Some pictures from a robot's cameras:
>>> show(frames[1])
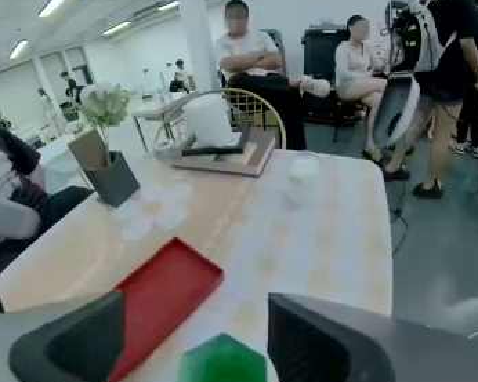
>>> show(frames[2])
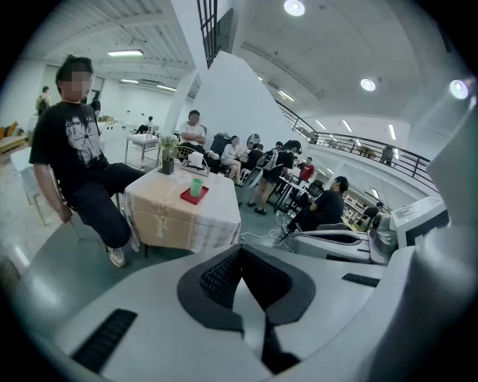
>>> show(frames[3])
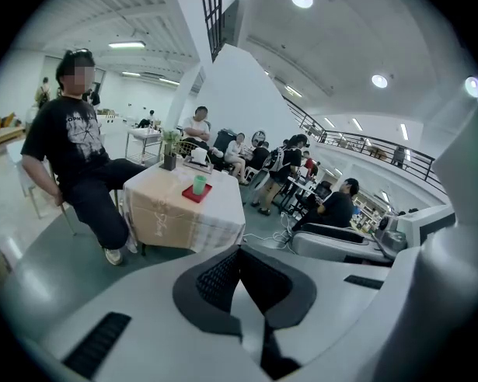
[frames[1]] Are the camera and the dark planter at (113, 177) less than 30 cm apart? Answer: no
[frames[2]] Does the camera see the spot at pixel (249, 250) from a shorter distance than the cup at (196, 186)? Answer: yes
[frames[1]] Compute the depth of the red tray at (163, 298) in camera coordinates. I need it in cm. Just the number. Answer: 24.0
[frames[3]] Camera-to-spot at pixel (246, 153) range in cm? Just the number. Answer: 324.9
